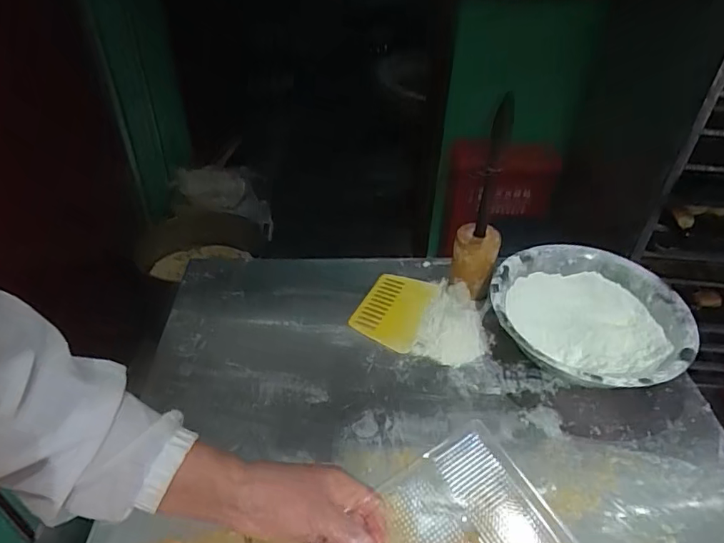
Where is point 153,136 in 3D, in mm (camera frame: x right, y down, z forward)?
(-754, -486, 1830)

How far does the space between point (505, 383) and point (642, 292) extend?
0.921 feet

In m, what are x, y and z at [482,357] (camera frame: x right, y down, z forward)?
(0.184, 0.131, 0.773)

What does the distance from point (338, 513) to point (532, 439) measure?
36.6 cm

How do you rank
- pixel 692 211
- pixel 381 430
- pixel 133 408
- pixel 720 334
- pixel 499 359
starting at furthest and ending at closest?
1. pixel 720 334
2. pixel 692 211
3. pixel 499 359
4. pixel 381 430
5. pixel 133 408

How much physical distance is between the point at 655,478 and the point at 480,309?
0.34 m

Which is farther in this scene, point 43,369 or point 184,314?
point 184,314

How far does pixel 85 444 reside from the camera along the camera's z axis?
0.37 m

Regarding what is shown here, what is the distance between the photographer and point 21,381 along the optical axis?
368 millimetres

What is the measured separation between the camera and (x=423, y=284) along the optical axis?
906 millimetres

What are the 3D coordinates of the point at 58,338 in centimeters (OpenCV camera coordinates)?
(-24.0, 5.3, 40.1)

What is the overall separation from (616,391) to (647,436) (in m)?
0.07

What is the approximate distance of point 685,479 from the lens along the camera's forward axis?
63.2 cm

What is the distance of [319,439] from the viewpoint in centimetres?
67.9

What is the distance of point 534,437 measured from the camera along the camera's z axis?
0.68m

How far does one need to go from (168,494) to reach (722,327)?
157.8 centimetres

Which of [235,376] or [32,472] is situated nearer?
[32,472]

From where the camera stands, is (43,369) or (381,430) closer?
(43,369)

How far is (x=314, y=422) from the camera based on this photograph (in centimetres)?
68.9

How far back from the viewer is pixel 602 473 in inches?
25.04

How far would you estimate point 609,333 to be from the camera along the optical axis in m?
0.79

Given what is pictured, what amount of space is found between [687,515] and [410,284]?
1.658ft

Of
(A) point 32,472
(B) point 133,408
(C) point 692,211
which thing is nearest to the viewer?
(A) point 32,472
